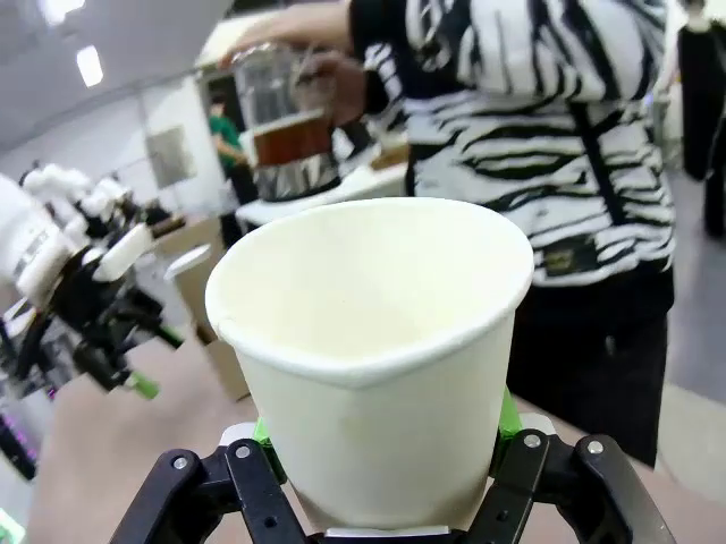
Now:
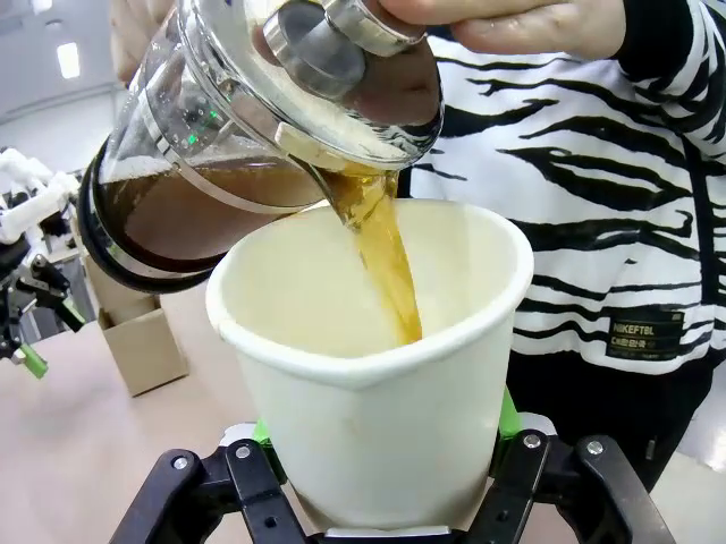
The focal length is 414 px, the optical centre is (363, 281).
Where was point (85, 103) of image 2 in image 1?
[112, 107]
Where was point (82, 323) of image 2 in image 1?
[180, 341]
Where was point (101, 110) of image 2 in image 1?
[129, 112]
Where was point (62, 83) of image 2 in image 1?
[86, 90]
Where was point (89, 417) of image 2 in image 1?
[198, 423]
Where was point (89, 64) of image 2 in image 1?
[110, 67]
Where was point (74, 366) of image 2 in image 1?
[168, 375]
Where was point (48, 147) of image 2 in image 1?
[81, 155]
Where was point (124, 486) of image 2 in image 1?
hidden
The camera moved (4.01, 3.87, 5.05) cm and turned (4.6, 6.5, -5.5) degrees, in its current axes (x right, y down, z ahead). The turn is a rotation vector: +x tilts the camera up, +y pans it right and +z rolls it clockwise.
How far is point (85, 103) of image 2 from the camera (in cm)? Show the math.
Same point in image 1: (112, 107)
Lens distortion: too large to triangulate
Estimated depth ~ 458.0 cm
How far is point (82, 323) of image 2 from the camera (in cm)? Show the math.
Same point in image 1: (180, 341)
Lens distortion: too large to triangulate
Estimated depth ~ 41.4 cm
